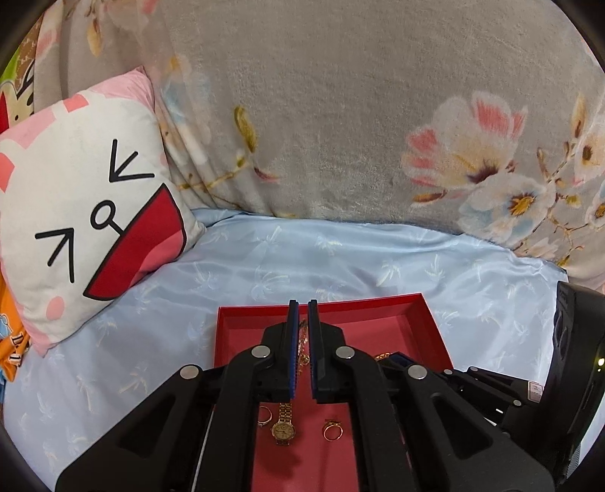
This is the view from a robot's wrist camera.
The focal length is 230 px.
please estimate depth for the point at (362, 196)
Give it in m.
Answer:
0.351
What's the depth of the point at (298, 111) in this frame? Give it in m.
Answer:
0.255
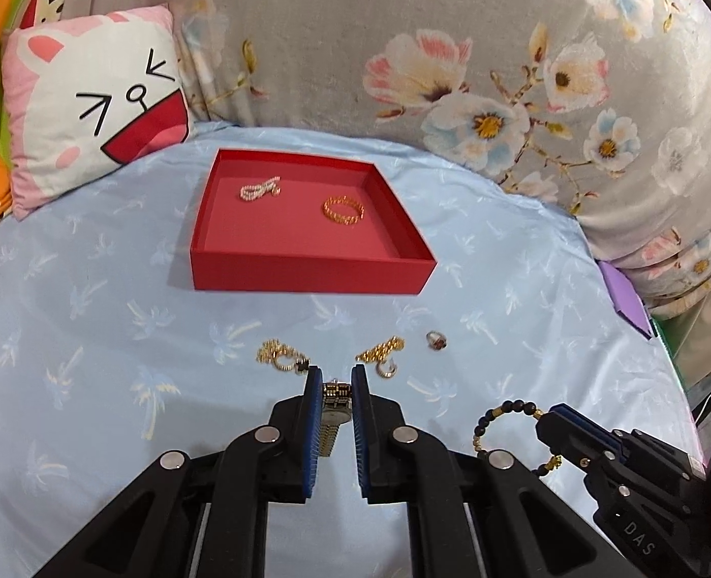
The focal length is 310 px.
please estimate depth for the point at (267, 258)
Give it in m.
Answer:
0.261
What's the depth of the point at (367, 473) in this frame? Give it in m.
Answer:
0.065
